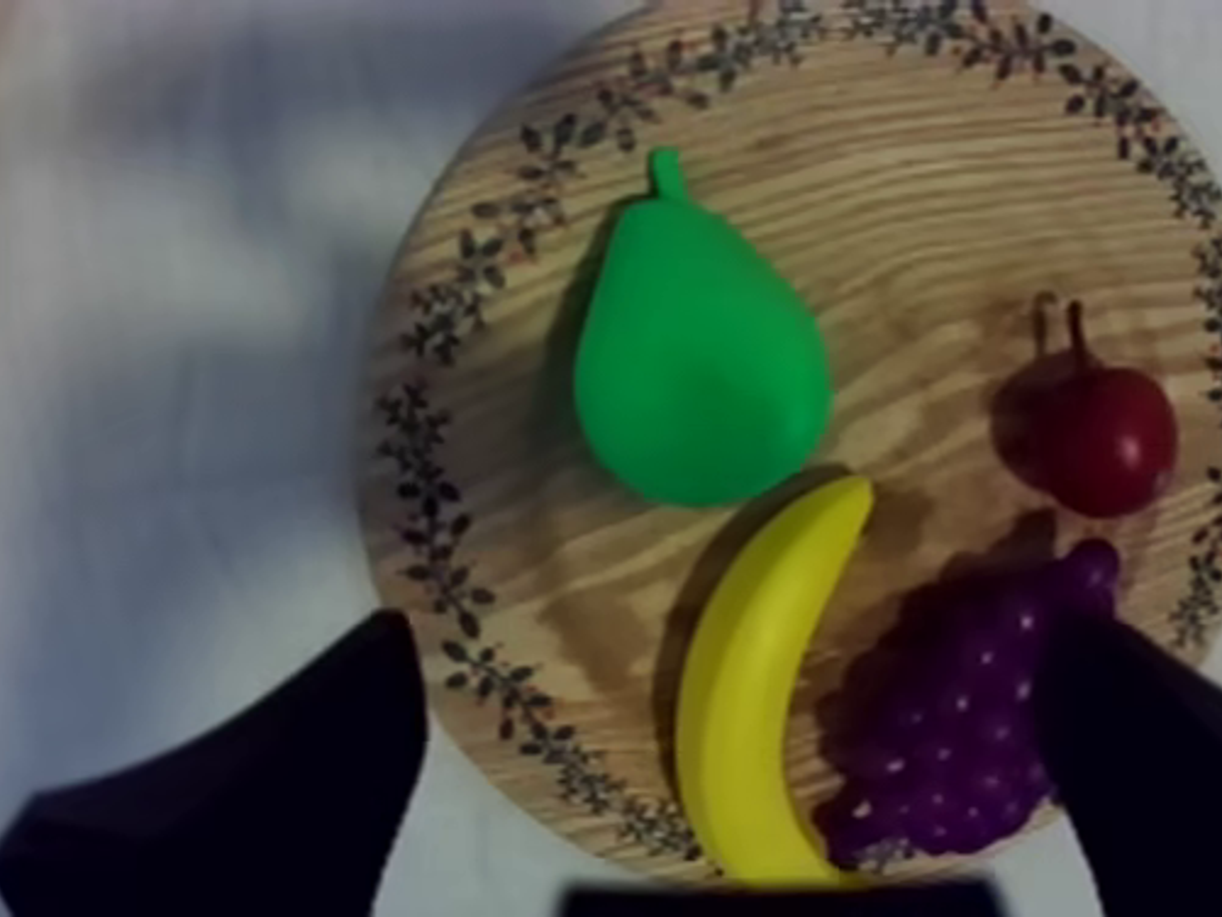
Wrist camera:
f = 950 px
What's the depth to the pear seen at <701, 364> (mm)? 241
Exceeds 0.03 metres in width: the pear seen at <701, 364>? Yep.
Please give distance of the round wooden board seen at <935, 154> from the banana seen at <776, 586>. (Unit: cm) 14.8
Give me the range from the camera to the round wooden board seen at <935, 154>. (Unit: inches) 11.4
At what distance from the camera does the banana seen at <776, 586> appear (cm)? 28.4
